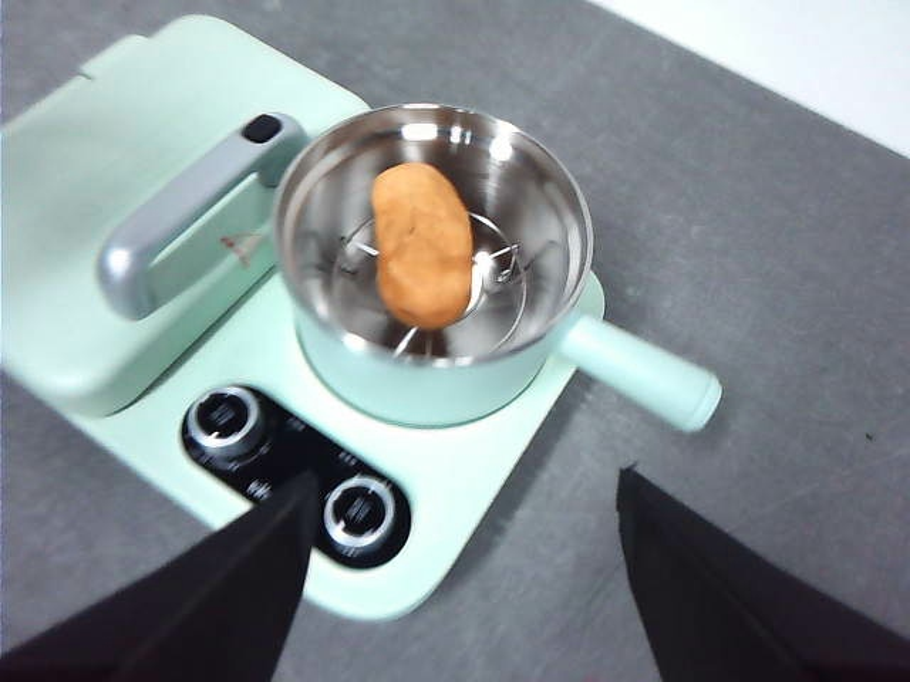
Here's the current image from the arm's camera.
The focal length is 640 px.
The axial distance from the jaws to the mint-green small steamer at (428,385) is 6.5 inches.
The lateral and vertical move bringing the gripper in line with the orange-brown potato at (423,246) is 0.8 inches left and 0.1 inches up.
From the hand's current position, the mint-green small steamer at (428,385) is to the left.
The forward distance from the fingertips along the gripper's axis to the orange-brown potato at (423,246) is 7.8 inches.
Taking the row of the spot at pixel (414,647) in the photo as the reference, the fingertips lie above it.
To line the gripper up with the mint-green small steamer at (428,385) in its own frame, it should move 0.7 inches left and 2.2 inches down.
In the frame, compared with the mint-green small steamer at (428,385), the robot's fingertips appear lower.
